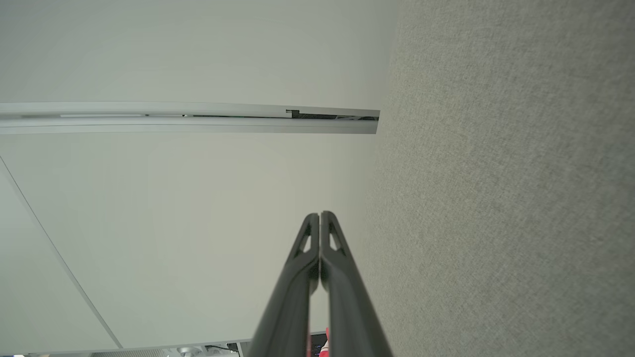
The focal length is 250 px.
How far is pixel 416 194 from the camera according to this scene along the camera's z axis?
0.816ft

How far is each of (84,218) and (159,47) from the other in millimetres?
488

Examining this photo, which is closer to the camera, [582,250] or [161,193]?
[582,250]

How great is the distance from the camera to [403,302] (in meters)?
0.267

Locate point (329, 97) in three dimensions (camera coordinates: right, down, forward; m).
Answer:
(0.029, -0.168, 0.508)

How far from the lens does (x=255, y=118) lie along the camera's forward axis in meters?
0.531

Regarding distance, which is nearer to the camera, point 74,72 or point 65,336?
point 74,72

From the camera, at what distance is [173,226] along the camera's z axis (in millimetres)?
638

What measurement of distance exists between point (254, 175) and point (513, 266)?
521 millimetres

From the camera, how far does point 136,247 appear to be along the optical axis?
662 mm

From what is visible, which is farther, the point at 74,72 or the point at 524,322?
the point at 74,72

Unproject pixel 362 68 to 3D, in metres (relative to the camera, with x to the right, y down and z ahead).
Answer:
(0.092, -0.216, 0.477)

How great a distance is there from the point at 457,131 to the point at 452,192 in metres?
0.048

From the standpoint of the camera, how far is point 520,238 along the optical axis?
13.5 cm

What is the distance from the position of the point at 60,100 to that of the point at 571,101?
749 mm

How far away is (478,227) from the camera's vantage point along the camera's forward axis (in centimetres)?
16.6

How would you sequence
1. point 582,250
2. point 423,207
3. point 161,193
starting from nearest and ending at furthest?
1. point 582,250
2. point 423,207
3. point 161,193

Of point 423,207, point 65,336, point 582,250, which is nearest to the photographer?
point 582,250

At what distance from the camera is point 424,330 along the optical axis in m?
0.224

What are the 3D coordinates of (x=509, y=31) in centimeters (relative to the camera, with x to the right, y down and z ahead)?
(11.8, -8.9, 14.2)

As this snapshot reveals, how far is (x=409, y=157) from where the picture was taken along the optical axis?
0.876ft

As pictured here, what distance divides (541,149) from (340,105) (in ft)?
1.378

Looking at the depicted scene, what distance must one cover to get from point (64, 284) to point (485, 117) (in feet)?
3.492
